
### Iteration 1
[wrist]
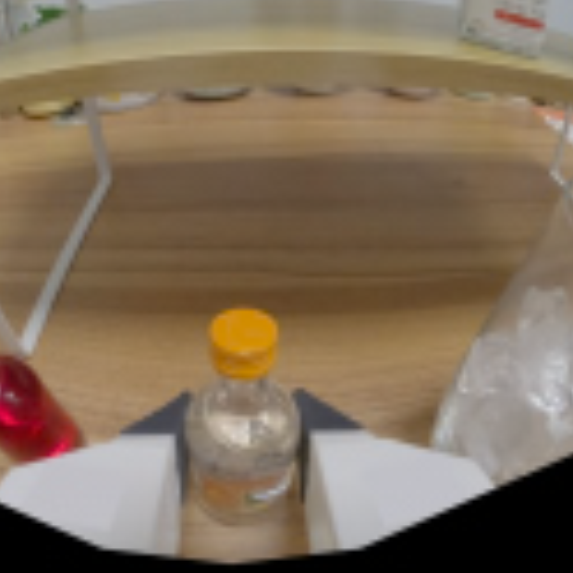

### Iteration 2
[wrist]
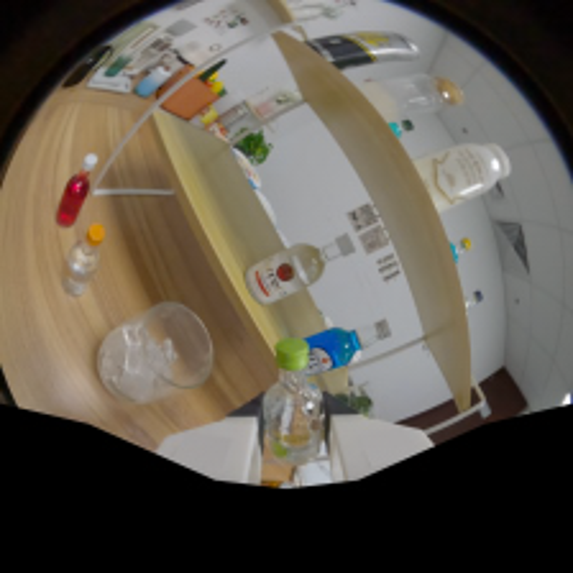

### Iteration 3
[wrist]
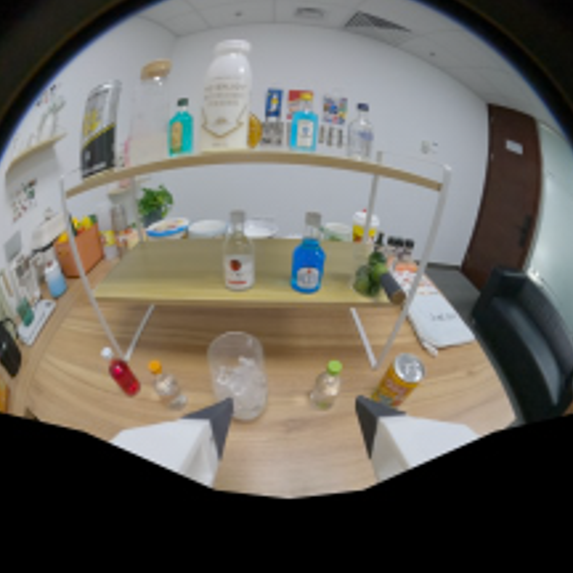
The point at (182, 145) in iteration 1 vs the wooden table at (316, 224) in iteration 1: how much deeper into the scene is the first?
The gap is 88 mm.

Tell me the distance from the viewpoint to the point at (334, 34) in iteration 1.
Estimated at 113 mm.

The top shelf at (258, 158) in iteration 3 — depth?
About 186 mm.

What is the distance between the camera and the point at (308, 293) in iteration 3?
That's 295 mm.

